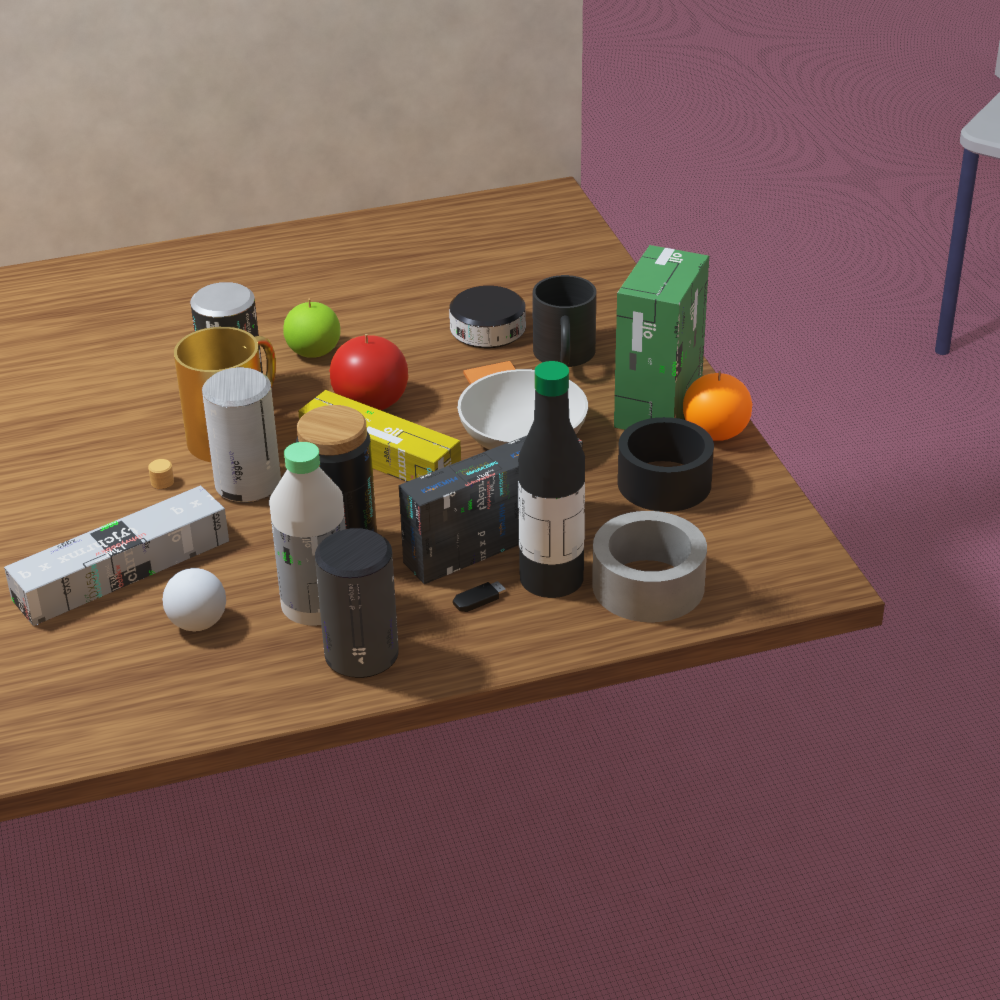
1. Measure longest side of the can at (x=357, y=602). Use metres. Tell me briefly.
Estimated 0.13 m.
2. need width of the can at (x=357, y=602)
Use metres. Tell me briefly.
Looks like 0.06 m.
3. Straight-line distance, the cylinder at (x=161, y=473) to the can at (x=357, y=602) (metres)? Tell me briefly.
Approximately 0.37 m.
